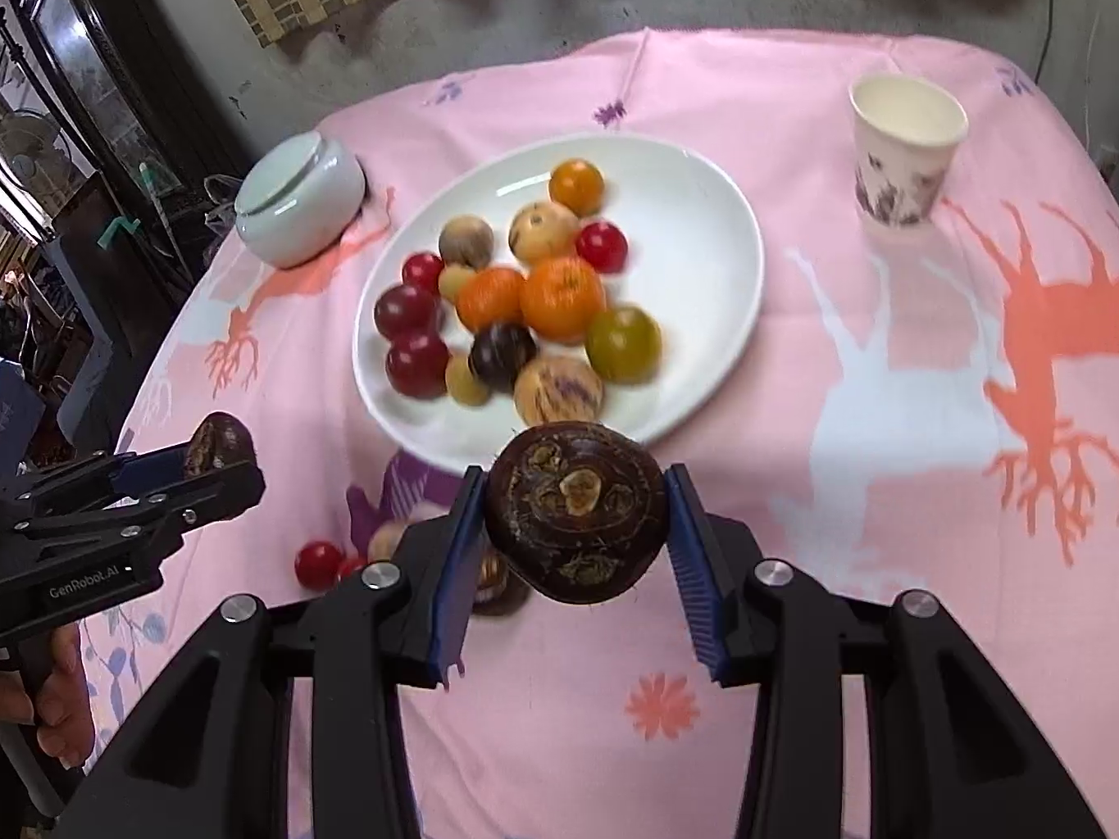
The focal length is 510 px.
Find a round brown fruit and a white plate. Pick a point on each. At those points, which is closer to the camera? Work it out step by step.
Round brown fruit: at (575, 495), depth ~ 10.7 cm
White plate: at (693, 269), depth ~ 29.2 cm
Compare the depths: 10.7 < 29.2
Answer: round brown fruit
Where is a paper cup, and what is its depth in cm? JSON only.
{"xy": [912, 124], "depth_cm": 23.8}
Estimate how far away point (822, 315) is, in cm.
25.6
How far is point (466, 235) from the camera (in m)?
0.327
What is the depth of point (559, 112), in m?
0.419
